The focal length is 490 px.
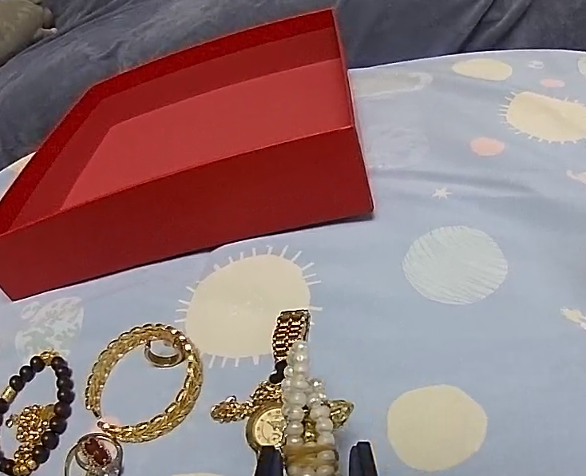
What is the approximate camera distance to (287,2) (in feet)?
2.52

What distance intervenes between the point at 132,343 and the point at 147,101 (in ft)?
0.97

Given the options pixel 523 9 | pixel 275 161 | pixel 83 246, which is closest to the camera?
pixel 275 161

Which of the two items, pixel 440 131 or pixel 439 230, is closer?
pixel 439 230

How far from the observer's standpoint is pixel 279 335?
0.20 meters

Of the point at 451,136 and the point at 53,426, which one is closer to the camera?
the point at 53,426

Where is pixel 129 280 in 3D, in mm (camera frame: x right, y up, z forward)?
(-90, -21, 261)

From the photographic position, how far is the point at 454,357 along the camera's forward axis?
174mm

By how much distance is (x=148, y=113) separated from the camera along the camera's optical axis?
45.3cm

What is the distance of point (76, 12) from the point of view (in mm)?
1220

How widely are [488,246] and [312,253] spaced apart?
8.3cm

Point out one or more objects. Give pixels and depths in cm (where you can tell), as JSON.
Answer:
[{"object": "gold watch", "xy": [266, 426], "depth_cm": 16.8}, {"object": "red-stone ring", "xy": [94, 452]}, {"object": "empty red box", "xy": [194, 196], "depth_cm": 23.8}, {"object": "dark bead bracelet", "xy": [66, 376]}, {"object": "gold chain bracelet", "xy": [186, 388]}]

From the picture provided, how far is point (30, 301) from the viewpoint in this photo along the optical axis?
280 millimetres

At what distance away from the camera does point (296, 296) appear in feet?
0.72

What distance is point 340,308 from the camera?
0.678 feet

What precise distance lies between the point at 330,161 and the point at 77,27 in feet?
3.76

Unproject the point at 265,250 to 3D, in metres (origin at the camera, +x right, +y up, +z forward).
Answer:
(-0.014, -0.006, 0.247)

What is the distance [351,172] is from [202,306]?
9.4 cm
